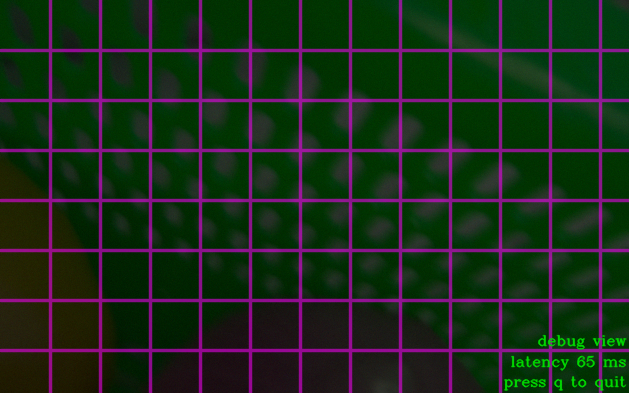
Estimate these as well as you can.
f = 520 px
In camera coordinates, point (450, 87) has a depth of 6.7 cm.
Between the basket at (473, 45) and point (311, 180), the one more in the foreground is the basket at (473, 45).
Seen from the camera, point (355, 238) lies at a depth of 9.5 cm.
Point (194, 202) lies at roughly 9.7 cm from the camera.
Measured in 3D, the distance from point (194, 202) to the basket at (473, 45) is 5.7 cm.
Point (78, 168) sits 9.6 cm from the camera.
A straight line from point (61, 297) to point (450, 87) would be 7.0 cm long.
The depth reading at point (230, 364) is 7.7 cm.
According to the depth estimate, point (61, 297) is 8.7 cm from the camera.
